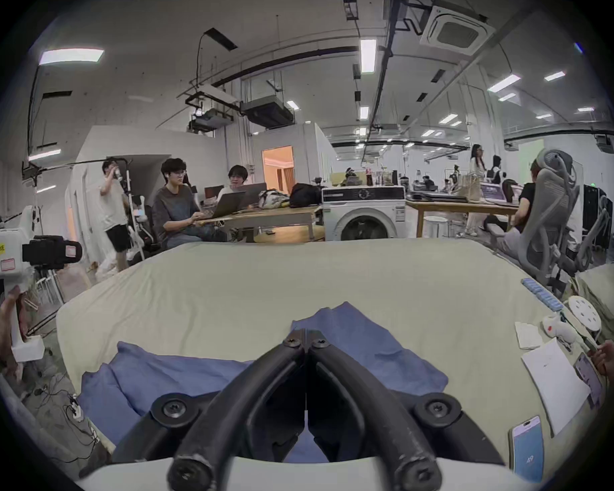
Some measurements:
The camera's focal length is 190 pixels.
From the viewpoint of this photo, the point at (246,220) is 1.33 m away.
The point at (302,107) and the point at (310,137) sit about 2.53 m from each other.
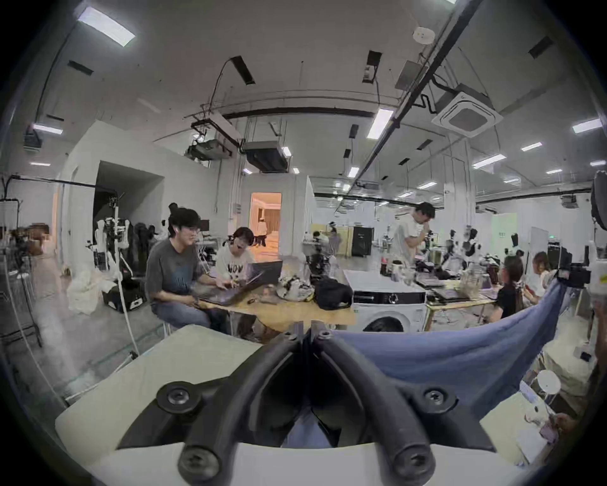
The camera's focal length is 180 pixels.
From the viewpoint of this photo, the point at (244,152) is 4.58 m away.
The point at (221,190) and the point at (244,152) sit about 1.58 m from each other.
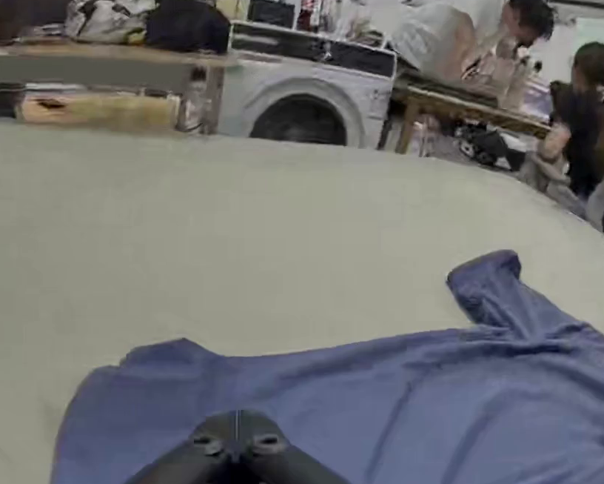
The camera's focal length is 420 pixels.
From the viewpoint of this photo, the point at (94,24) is 1.00 m away.
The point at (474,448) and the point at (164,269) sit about 0.35 m from each other.
